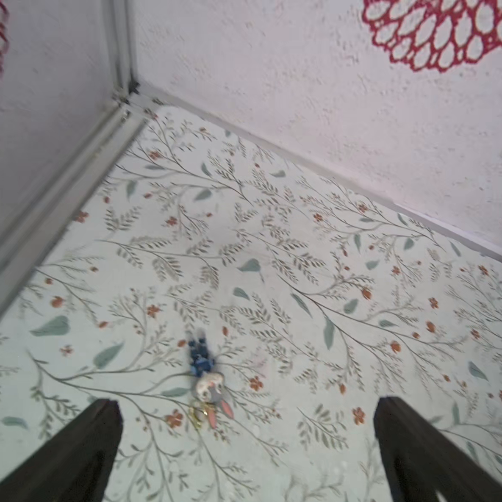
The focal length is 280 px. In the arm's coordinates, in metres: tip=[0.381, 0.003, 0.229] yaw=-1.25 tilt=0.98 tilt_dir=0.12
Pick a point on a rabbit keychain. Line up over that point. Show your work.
Rabbit keychain: at (209, 389)
Spot straight below the gripper: (194, 412)
Gap right in the image ≈ 0.011 m
Gap up in the image ≈ 0.020 m
Image right, in the arm's axes = (cos(yaw), sin(yaw)) = (cos(-1.25), sin(-1.25)) = (0.315, -0.949)
Image up, in the arm's axes = (-sin(yaw), cos(yaw)) = (0.949, 0.315)
Move = gap right × image right + gap up × image up = 0.011 × (0.315, -0.949) + 0.020 × (0.949, 0.315) = (0.022, -0.004) m
Target = tip + move = (0.381, 0.003) + (0.022, -0.004) = (0.403, -0.001) m
Distance to move = √(0.022² + (-0.004)²) = 0.022 m
Lined up before moving (within 0.02 m)? 0.022 ≥ 0.02, so no
